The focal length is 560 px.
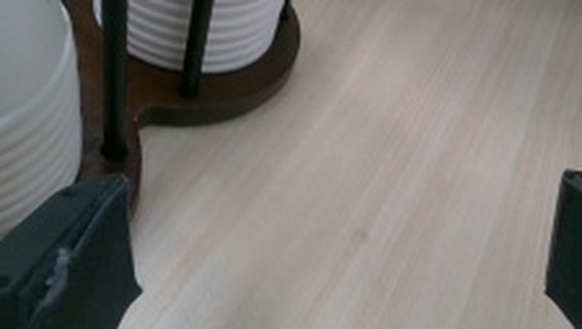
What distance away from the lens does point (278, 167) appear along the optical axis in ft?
0.69

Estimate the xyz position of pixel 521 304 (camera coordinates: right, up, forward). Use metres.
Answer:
(0.081, -0.050, 0.198)

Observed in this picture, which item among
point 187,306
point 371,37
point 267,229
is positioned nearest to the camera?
point 187,306

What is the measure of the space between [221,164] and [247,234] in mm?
30

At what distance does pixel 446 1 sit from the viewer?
0.31 metres

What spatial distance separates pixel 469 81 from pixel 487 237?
3.55 inches

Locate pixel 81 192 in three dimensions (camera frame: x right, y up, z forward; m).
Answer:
(-0.034, -0.005, 0.090)

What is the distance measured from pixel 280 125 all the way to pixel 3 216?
10.8 cm

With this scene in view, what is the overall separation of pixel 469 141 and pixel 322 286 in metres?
0.10

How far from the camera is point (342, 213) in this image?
0.668 ft

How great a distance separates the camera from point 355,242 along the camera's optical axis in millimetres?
197

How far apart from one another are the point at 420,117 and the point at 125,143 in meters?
0.13

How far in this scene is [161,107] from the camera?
7.82 inches

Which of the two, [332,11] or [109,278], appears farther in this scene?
[332,11]

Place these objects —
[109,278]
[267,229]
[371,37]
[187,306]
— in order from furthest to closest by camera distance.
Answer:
[371,37]
[267,229]
[187,306]
[109,278]

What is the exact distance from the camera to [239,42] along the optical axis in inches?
8.19

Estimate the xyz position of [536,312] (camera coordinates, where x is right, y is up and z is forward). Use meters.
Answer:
(0.087, -0.052, 0.198)

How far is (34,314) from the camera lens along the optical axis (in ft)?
0.21

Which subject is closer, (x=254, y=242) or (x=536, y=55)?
(x=254, y=242)

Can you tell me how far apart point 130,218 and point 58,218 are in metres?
0.10

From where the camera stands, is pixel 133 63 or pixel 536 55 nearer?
pixel 133 63

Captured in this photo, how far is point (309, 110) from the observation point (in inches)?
9.12

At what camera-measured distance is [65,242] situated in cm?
7.6
